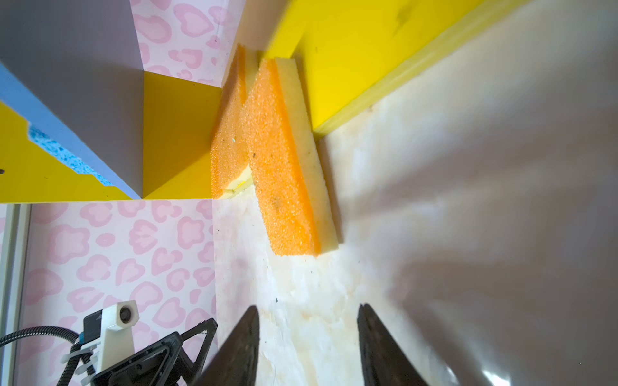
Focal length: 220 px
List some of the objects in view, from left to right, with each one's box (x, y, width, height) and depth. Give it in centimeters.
1. yellow box: [143, 72, 78, 127], 37.2 cm
2. orange sponge: [211, 45, 46, 153], 25.0 cm
3. orange sponge: [244, 58, 94, 198], 13.2 cm

